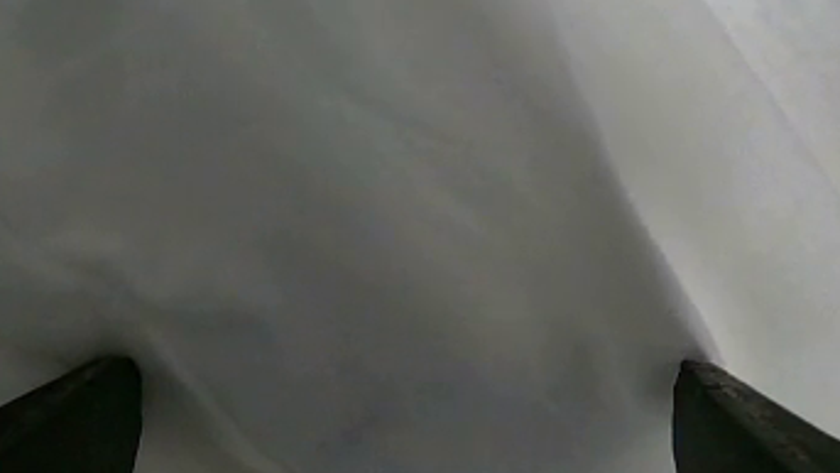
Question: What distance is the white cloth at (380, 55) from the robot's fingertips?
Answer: It's 50 millimeters.

